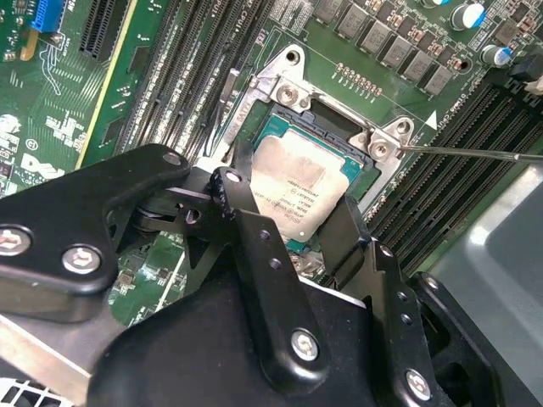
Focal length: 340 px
Query: Which is closer to the camera if you compare the open socket at pixel x=284, y=89 and pixel x=289, y=321?
Result: Pixel x=289, y=321 is nearer.
Query: Is it the case that the cpu at pixel x=299, y=188 is closer to the camera than pixel x=355, y=341? Write 1 for yes and 0 for no.
Result: 0
Query: Determine whether pixel x=63, y=67 is positioned at a distance of less than 210 mm from the camera. Write 1 for yes and 0 for no.
Result: 1
Query: pixel x=533, y=287 further than 60 mm from cam
Write 1 for yes and 0 for no.
Result: 1
Query: Between pixel x=526, y=381 and pixel x=23, y=157, which is further from where the shot was taken?
Result: Pixel x=23, y=157 is the more distant one.
Query: How far does pixel x=85, y=262 lie from the point of view of this shot (millimeters)? No need to be exact.
Result: About 60 mm from the camera.
Query: Straight-line distance, pixel x=23, y=157 to the cpu at pixel x=299, y=188 (millimeters)? No need to be exact.
Result: The distance is about 127 mm.
Query: Taking depth into account, what's the distance between pixel x=289, y=321 and the open socket at pixel x=284, y=89 (millimeters)? No need to be exact.
Result: 96 mm
